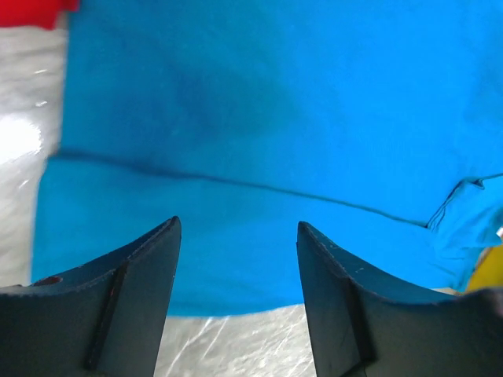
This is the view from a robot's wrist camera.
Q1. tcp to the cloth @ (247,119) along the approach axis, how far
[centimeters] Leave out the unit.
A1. 7.4

